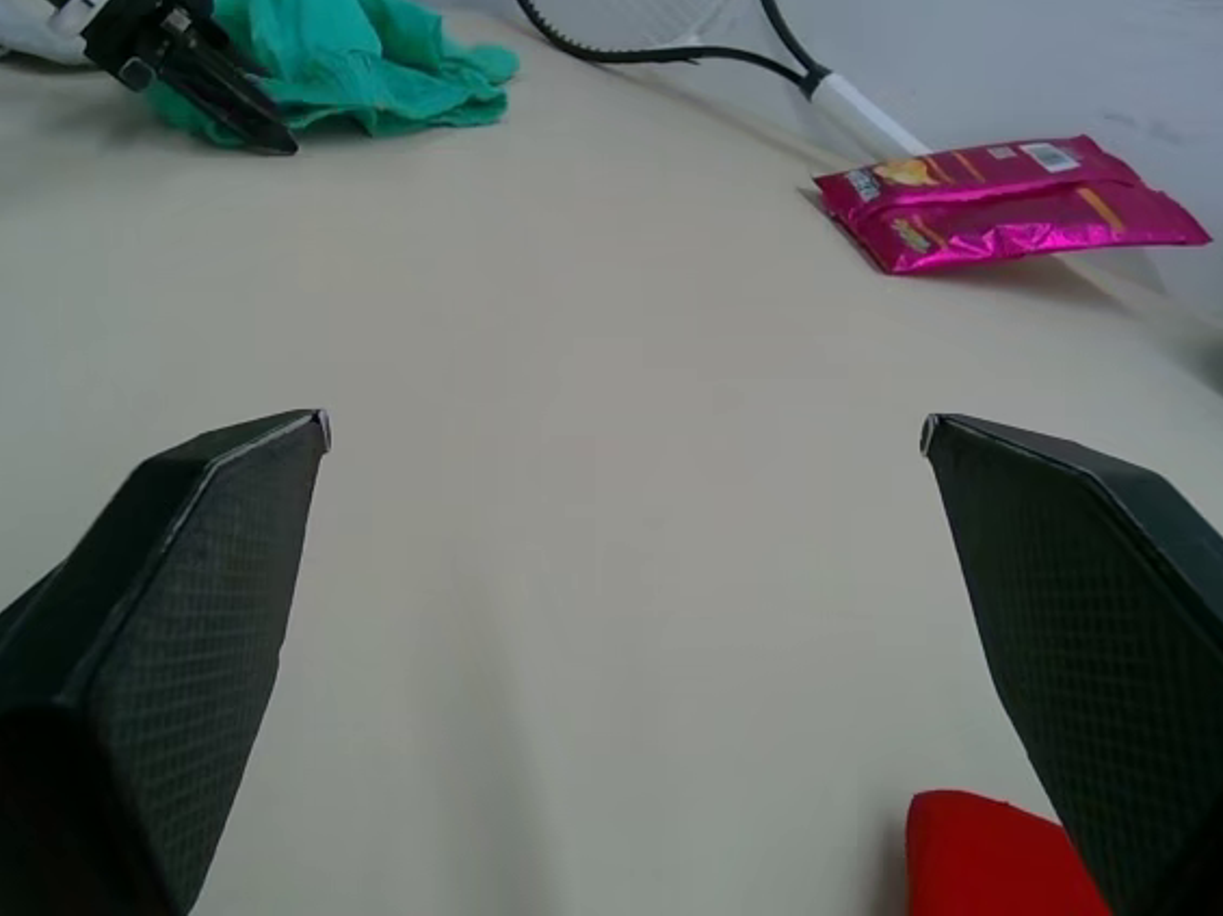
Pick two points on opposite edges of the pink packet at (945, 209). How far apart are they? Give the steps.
Actual size ≈ 21.1 cm
Edge pixels: (835, 220), (1150, 189)
Apparent size = √((1150 - 835)² + (220 - 189)²) = 317 px
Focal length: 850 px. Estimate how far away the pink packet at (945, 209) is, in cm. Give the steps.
Distance from the camera = focal length × actual size / apparent size = 850 × 21.1 / 317 = 56.6 cm
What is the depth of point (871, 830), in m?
0.18
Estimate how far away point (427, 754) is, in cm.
17.1
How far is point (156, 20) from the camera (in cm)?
38.7
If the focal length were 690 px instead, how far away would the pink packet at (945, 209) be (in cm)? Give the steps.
Distance from the camera = focal length × actual size / apparent size = 690 × 21.1 / 317 = 45.9 cm
